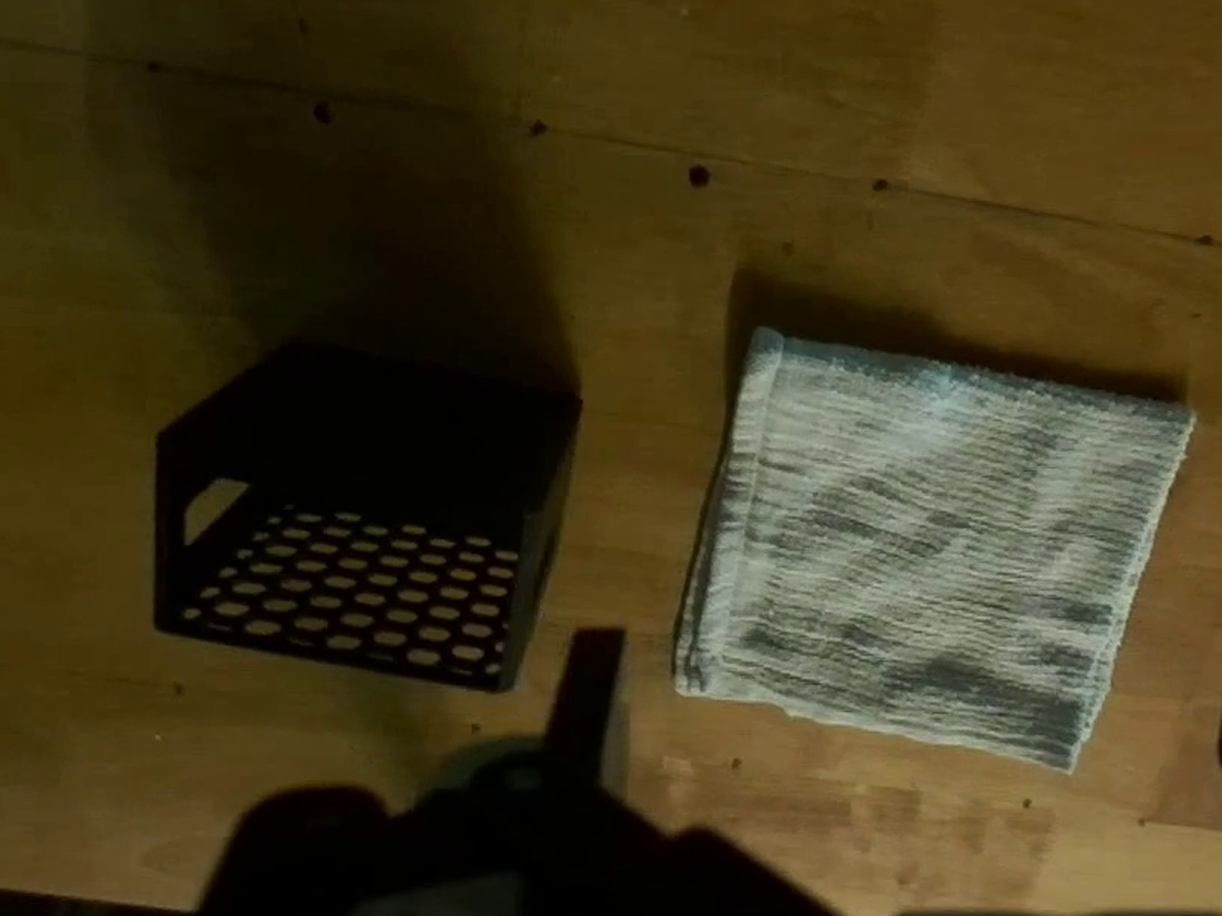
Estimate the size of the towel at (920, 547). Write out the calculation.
True span: about 21.2 cm
Edges: (708, 505), (1134, 590)
Apparent span = sqrt((1134 - 708)^2 + (590 - 505)^2) = 434 px
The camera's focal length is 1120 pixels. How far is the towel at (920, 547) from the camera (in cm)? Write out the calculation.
Distance = focal length * true span / apparent span = 1120 * 21.2 / 434 = 54.7 cm
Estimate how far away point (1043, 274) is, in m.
0.495
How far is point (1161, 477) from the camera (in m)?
0.519
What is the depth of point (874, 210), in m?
0.484
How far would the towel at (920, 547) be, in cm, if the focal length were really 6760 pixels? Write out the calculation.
Distance = focal length * true span / apparent span = 6760 * 21.2 / 434 = 330.2 cm
